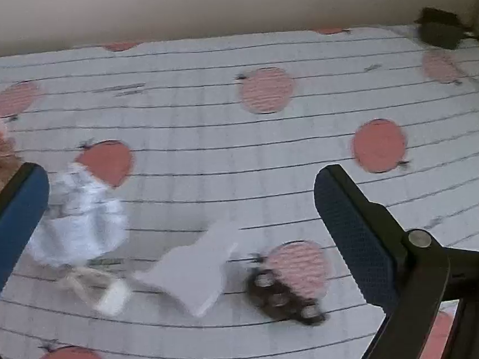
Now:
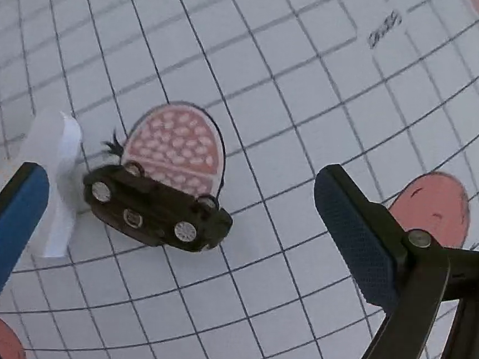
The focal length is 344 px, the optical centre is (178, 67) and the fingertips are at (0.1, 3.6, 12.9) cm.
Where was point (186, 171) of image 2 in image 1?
[303, 283]
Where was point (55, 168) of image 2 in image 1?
[224, 260]
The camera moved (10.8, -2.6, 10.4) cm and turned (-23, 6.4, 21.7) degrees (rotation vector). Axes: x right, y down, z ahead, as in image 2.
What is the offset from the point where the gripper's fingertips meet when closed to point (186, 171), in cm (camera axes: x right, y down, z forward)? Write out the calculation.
Same point in image 1: (303, 283)
Lens distortion: too large to triangulate
Depth ≈ 17.7 cm
Right of the camera = (x − centre x) × depth ÷ focal length = (186 − 178) × 17.7 ÷ 344 = 0.4 cm
Down from the camera = (y − centre y) × depth ÷ focal length = (171 − 67) × 17.7 ÷ 344 = 5.4 cm
From the fingertips = (right, down, depth) − fingertips = (0.4, 5.4, 17.7) − (0.1, 3.6, 12.9) = (0.3, 1.8, 4.8) cm
Between the fingers? no
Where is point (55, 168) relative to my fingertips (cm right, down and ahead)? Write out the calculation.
Same point in image 1: (224, 260)
Lens distortion: too large to triangulate
Depth ≈ 17.4 cm
Right of the camera ≈ -6.7 cm
Down from the camera ≈ 5.5 cm
From the fingertips = (right, down, depth) − fingertips = (-6.7, 5.5, 17.4) − (0.1, 3.6, 12.9) = (-6.8, 1.9, 4.5) cm
Between the fingers? no
